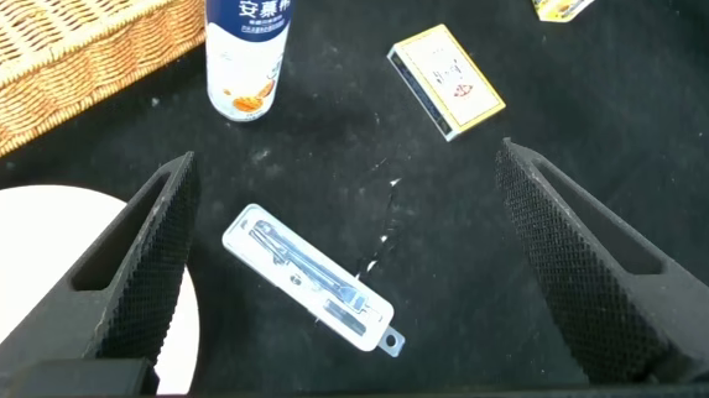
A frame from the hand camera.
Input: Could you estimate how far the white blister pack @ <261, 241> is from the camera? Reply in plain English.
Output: The white blister pack @ <261, 241> sits 27.1 cm from the camera.
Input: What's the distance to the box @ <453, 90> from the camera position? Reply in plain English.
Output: From where the picture was taken, the box @ <453, 90> is about 34.6 cm away.
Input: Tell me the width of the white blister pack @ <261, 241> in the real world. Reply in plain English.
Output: The estimated width of the white blister pack @ <261, 241> is 3.4 cm.
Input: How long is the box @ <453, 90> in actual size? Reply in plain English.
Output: Along its longest axis, the box @ <453, 90> measures 9.8 cm.
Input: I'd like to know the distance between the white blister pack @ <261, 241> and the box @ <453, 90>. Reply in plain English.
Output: As the crow flies, the white blister pack @ <261, 241> to the box @ <453, 90> is 20.9 cm.
